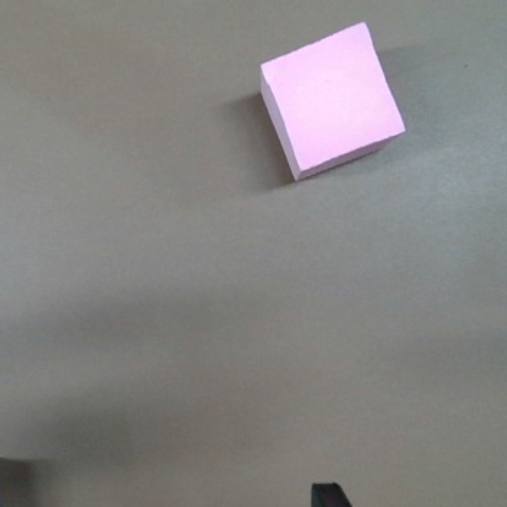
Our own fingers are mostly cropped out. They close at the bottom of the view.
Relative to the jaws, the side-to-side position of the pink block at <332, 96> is 9.2 centimeters to the right.
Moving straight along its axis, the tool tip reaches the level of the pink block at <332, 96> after 15.4 centimeters.
